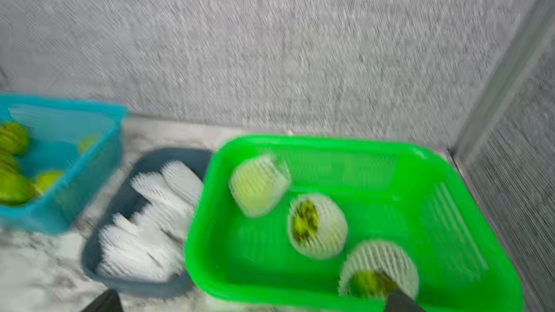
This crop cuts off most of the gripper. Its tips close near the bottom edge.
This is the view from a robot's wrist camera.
Measured only along the gripper's pointing direction, how far away from the fingertips is the grey-blue tray at 128,202? A rough figure will do.
Answer:
32 cm ahead.
Sideways adjustment for the grey-blue tray at 128,202? A rough figure will do.
Answer:
Close to 23 cm left.
